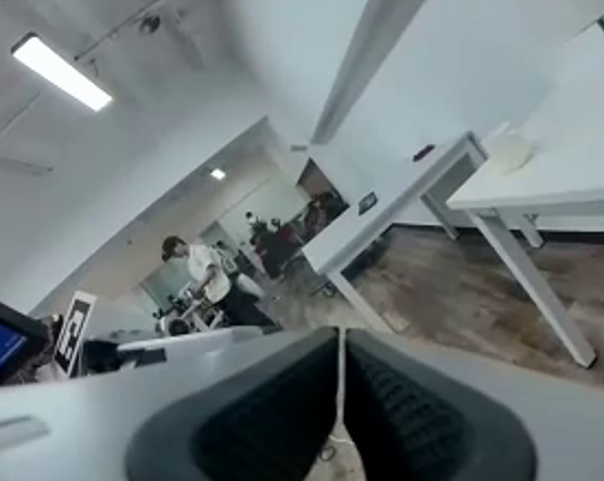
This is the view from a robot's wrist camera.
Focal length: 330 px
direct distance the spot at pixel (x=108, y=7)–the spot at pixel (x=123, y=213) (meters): 2.42
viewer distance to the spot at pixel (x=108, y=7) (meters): 2.05
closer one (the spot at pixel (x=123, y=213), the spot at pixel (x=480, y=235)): spot at pixel (x=480, y=235)
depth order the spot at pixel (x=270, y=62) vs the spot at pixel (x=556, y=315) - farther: spot at pixel (x=270, y=62)
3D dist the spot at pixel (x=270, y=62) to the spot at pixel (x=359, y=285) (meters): 2.31
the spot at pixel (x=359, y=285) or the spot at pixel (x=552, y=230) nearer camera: spot at pixel (x=552, y=230)
